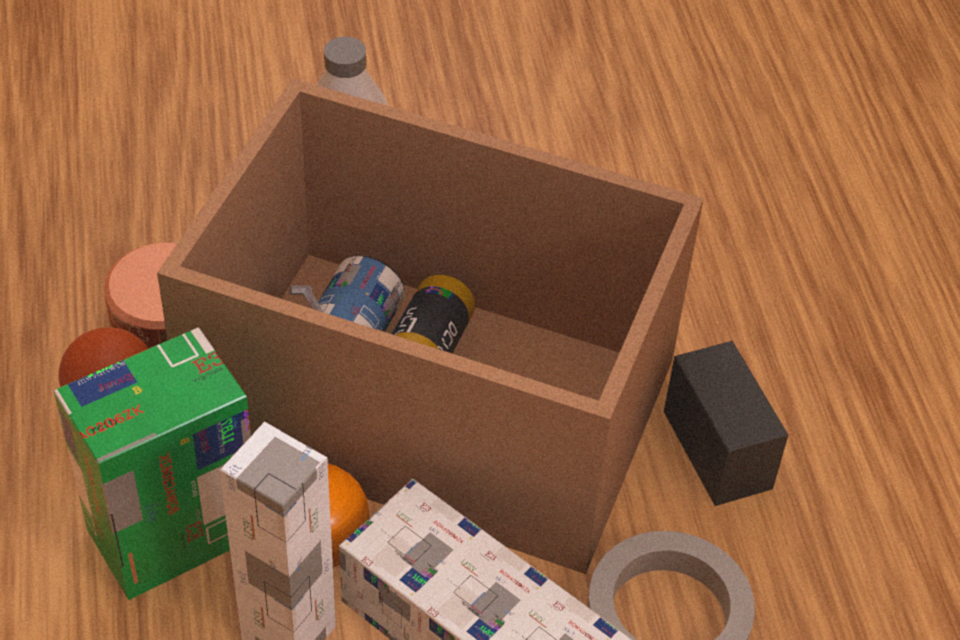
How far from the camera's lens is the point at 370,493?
3.848 ft

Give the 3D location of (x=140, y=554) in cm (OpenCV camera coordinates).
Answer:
(-21.5, 14.9, 109.2)

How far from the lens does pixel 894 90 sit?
1.48 m

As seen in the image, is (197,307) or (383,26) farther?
(383,26)

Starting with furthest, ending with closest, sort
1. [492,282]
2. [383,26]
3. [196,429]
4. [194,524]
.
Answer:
[383,26], [492,282], [194,524], [196,429]

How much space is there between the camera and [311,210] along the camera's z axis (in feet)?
4.21

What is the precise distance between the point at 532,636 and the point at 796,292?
41.1 centimetres

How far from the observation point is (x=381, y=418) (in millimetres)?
1104

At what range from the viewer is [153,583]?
3.683 feet

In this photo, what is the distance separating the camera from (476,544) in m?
1.08

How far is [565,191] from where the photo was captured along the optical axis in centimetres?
117.0

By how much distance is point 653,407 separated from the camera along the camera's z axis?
4.072 ft

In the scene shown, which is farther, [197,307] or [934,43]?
[934,43]

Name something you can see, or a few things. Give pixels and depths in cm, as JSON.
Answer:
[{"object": "box", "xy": [724, 423], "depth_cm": 115.3}]

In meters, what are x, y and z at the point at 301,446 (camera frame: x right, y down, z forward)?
(-0.101, 0.072, 0.976)

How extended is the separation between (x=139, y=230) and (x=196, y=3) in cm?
27.8

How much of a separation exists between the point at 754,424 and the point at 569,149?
13.89 inches

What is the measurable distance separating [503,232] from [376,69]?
0.31 meters
